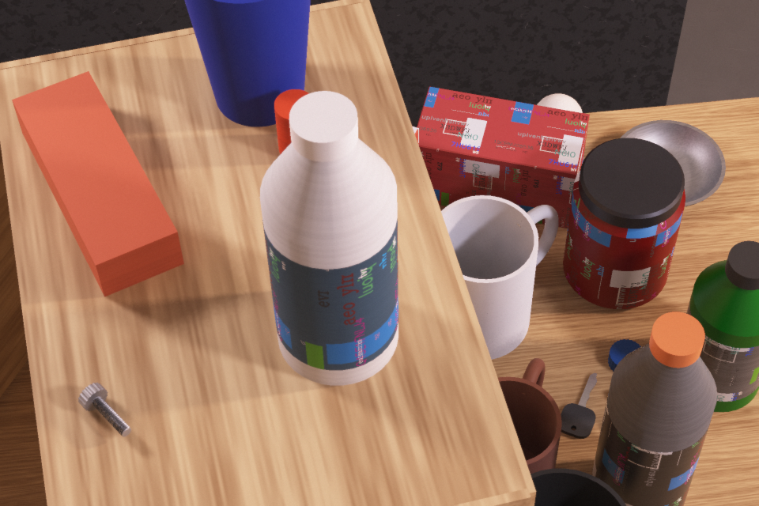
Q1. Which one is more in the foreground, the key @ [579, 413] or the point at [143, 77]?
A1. The point at [143, 77]

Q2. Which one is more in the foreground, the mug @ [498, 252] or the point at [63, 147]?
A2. The point at [63, 147]

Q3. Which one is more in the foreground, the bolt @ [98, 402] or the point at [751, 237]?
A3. The bolt @ [98, 402]

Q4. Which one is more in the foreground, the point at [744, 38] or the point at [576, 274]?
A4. The point at [576, 274]

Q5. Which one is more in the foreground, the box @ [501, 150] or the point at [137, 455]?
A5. The point at [137, 455]

